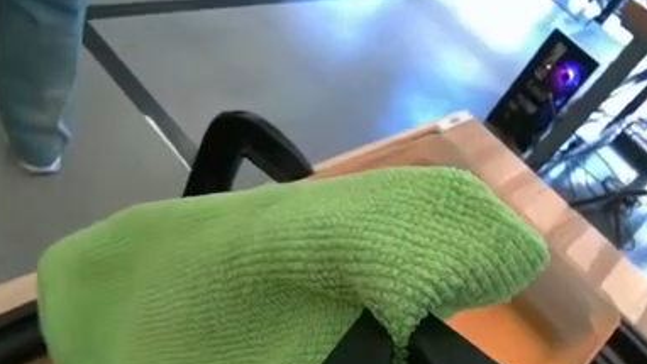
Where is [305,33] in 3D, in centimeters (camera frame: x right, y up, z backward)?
(-7.6, 65.0, -249.2)

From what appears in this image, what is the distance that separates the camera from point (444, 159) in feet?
1.438

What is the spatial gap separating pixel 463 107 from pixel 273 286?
103.54 inches

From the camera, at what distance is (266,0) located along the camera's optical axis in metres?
2.569

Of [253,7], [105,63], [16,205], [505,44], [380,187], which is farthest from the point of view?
[505,44]

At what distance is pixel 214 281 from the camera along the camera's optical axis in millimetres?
133

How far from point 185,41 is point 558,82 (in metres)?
1.547

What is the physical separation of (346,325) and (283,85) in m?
2.059

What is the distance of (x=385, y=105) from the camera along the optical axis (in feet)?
7.673

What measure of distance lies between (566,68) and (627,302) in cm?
208.9

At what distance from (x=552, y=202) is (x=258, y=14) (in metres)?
2.077

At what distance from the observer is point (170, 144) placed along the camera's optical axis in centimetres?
163.4

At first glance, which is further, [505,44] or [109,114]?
[505,44]

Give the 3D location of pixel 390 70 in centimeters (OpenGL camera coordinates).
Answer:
(31.1, 51.1, -258.6)

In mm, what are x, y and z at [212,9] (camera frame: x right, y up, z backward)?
(-445, 690, -2295)

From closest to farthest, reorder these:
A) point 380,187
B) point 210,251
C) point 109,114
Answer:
point 380,187 → point 210,251 → point 109,114

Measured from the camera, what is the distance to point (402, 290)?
0.305ft

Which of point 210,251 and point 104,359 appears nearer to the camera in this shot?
point 210,251

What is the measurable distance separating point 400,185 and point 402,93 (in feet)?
7.942

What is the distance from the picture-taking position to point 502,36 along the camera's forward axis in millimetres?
3570

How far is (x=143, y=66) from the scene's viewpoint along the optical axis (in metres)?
1.853

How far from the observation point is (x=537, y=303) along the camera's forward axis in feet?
1.310

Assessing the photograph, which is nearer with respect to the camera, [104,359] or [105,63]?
[104,359]
